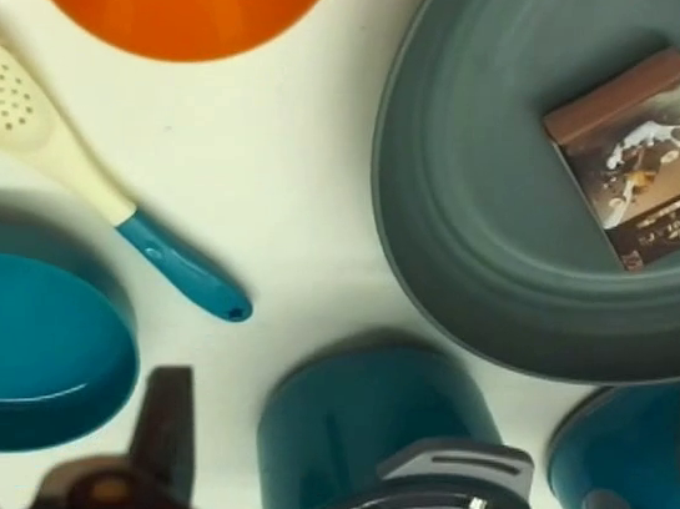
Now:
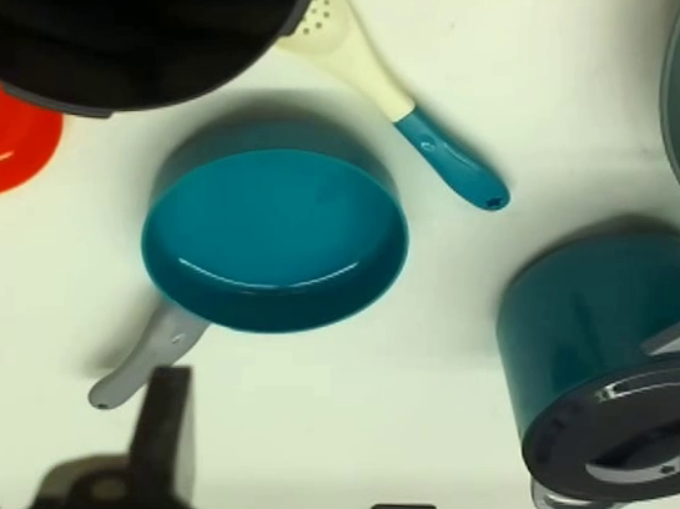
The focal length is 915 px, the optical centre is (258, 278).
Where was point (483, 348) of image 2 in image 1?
[243, 468]
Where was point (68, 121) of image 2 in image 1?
out of view
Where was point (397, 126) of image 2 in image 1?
[119, 230]
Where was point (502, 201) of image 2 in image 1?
[244, 312]
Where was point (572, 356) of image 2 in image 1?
[319, 477]
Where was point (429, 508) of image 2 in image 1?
out of view
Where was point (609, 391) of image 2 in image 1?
out of view
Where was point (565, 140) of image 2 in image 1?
[303, 250]
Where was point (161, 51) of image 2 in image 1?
out of view
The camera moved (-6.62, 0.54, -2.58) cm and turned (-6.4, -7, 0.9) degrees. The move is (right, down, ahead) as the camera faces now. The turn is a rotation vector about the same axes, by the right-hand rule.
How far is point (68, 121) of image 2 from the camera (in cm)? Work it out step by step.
In image 1: out of view, so can't triangulate
Depth by eye ~ 37.1 cm
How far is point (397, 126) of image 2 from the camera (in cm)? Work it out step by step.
In image 1: (119, 230)
Lens distortion: small
With the camera's turn undone = (119, 230) rotated by (6.4, 7, -0.9) degrees = (229, 129)
Parallax in x = 229 - 397 = -168 px
Pixels from centre = 229 - 258 = -29 px
Depth = (focal length * move right - pixels from centre * move ahead) / parallax = (915 * (-6.62) - (-29) * (-2.58)) / (-168) = (-6057.3 - 74.82) / (-168) = -6132.12 / (-168) = 36.5 cm
